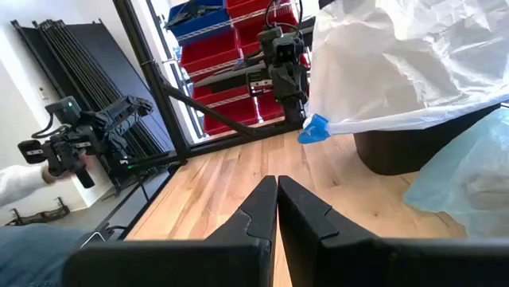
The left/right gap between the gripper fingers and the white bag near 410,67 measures 17 cm right.
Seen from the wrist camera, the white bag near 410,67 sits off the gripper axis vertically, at 3 cm up.
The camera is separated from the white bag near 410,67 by 30 cm.
